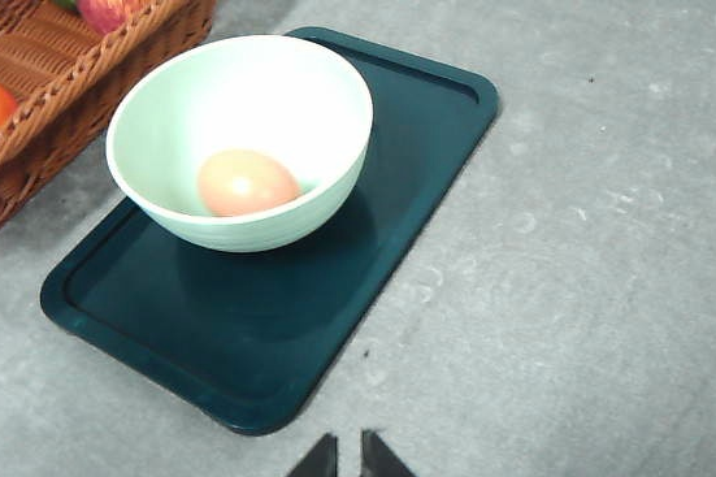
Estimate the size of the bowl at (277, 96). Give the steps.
Real size ≈ 12.6 cm
Edge pixels: (107, 143), (367, 143)
Size in pixels = 367 − 107 = 260 px
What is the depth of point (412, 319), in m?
0.302
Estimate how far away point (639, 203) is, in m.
0.328
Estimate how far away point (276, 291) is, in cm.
31.2
